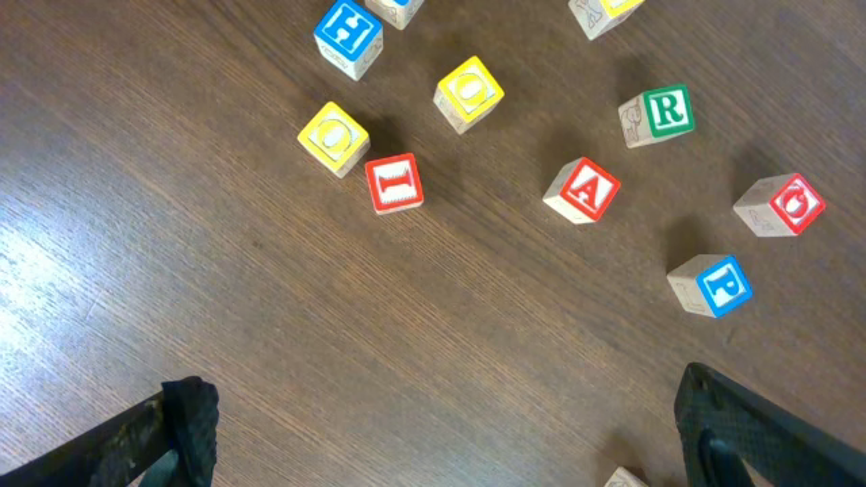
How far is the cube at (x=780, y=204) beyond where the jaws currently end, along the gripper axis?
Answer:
19.4 centimeters
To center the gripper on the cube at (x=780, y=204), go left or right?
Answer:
Right
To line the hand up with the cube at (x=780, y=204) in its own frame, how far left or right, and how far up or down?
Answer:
22.5 centimeters to the right, 2.9 centimeters down
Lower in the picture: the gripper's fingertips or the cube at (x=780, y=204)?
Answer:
The gripper's fingertips
